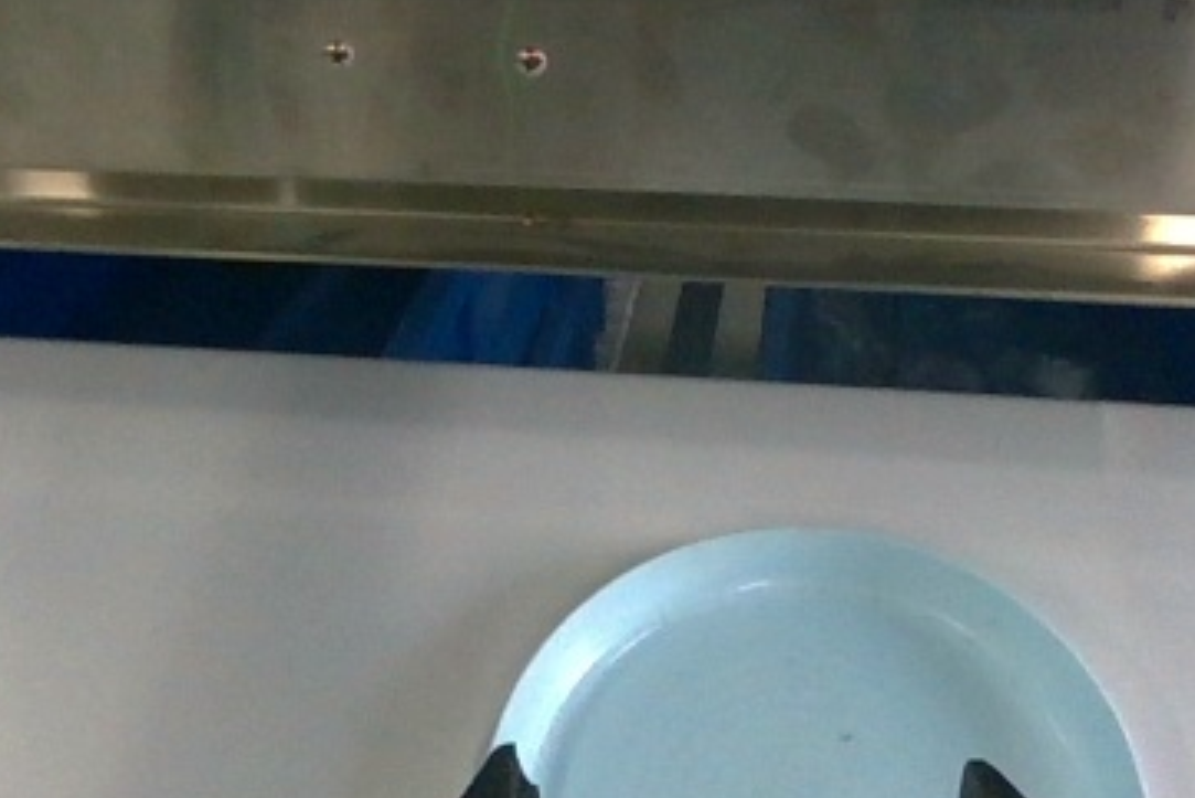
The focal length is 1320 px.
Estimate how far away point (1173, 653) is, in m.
0.42
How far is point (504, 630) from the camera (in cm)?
43.8
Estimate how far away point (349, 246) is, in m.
0.44
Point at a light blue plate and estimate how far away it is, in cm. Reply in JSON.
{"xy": [749, 723], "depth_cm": 40.5}
